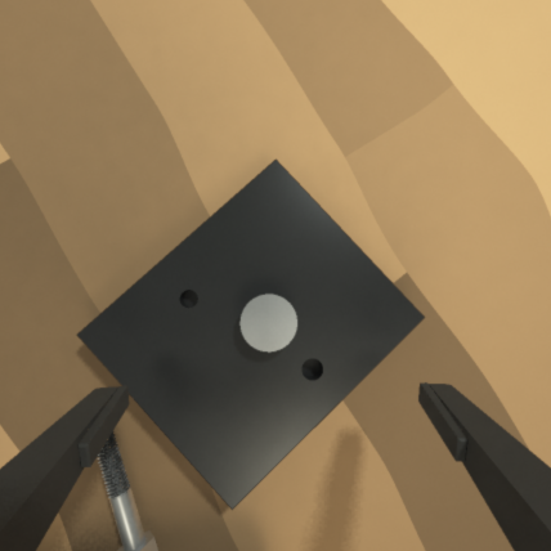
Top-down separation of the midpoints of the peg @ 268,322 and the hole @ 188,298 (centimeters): 3.0 cm
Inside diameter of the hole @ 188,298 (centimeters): 0.7 cm
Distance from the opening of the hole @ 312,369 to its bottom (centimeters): 0.9 cm
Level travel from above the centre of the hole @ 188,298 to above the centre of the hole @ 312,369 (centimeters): 5.2 cm
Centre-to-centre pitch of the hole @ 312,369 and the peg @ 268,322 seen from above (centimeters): 2.4 cm
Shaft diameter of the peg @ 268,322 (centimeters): 2.0 cm
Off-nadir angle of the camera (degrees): 4 degrees
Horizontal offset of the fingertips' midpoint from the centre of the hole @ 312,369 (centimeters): 1.5 cm
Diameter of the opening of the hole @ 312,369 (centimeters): 0.8 cm
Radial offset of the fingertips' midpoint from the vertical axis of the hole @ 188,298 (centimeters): 4.1 cm
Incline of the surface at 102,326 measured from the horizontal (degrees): 0 degrees
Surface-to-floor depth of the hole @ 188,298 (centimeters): 0.7 cm
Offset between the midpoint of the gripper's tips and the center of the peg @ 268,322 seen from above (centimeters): 1.9 cm
